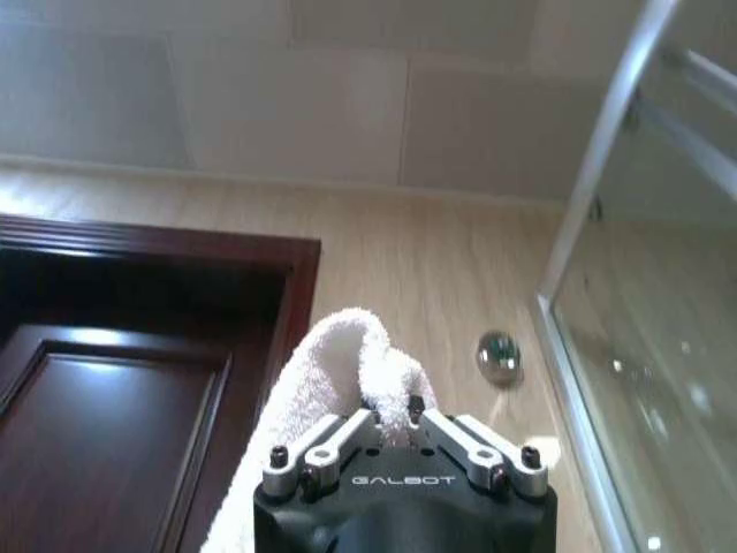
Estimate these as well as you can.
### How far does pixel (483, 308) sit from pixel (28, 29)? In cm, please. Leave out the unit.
121.3

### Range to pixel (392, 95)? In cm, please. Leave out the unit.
95.9

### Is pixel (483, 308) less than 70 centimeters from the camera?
no

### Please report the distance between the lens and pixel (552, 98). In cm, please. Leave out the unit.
94.8

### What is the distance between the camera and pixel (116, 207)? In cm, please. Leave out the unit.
99.7

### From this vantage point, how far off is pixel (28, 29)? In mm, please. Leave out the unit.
912

